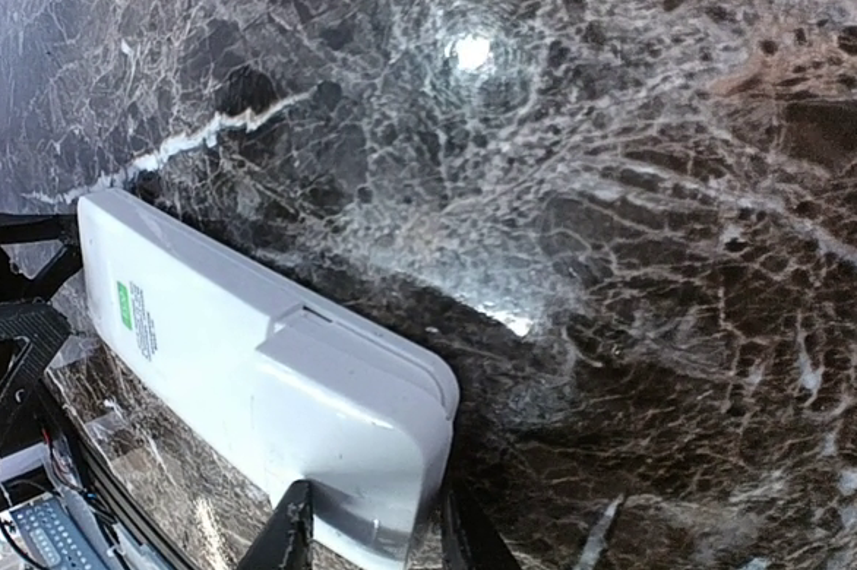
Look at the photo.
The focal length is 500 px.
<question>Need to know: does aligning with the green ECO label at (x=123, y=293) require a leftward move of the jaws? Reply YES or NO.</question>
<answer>YES.</answer>
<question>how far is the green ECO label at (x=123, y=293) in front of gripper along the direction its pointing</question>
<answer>2.1 in.</answer>
